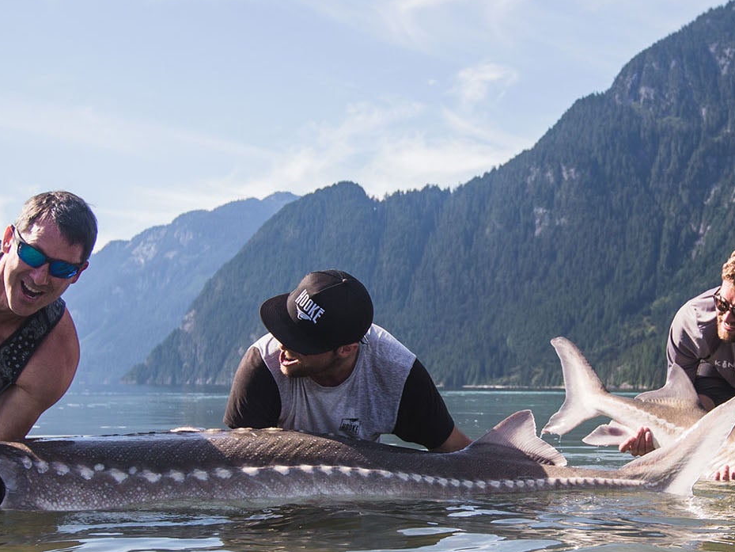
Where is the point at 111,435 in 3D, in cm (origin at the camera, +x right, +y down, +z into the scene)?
(-151, 96, 669)

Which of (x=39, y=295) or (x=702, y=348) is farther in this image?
(x=702, y=348)

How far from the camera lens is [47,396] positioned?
651 centimetres

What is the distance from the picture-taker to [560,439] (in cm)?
1807

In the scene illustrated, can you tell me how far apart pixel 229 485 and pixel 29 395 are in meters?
1.25

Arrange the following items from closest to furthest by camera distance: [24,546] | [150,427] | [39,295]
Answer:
[24,546]
[39,295]
[150,427]

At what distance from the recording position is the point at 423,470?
638 centimetres

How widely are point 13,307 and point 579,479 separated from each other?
11.5ft

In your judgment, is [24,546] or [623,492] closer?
[24,546]

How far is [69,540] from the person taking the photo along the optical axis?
5150mm

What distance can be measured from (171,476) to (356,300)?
4.99 ft

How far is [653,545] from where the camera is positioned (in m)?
4.73

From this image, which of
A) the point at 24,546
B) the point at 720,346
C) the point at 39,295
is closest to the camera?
the point at 24,546

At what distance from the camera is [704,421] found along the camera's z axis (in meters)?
6.23

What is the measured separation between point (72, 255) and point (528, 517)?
277 centimetres

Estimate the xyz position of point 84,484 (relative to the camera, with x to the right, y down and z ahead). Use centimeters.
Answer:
(-154, 114, 615)

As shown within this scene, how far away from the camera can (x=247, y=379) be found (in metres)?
6.67

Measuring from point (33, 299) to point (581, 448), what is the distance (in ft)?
33.2

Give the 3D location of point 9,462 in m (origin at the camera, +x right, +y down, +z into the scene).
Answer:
(-1.90, 0.99, 6.04)

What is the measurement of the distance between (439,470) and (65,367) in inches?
88.8

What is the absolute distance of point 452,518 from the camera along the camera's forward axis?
5.86m

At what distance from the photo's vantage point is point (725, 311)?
7716 millimetres

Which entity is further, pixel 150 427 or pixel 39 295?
pixel 150 427
